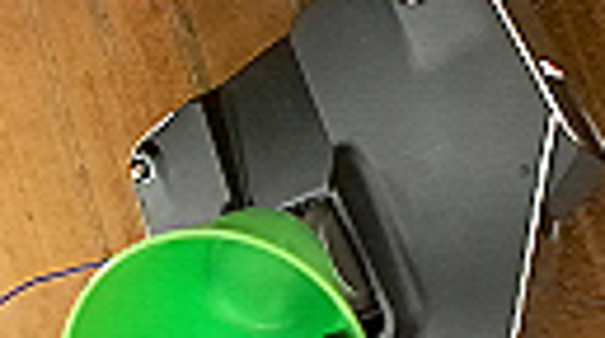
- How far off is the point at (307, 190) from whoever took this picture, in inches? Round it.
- Its depth is about 22 in.
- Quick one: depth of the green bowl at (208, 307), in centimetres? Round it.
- That's 17 cm.
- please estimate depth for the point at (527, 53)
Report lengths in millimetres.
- 398 mm.
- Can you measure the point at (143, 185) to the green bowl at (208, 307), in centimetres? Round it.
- Somewhere around 62 cm.
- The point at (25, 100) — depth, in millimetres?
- I'd say 1448 mm.
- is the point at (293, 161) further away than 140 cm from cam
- No.
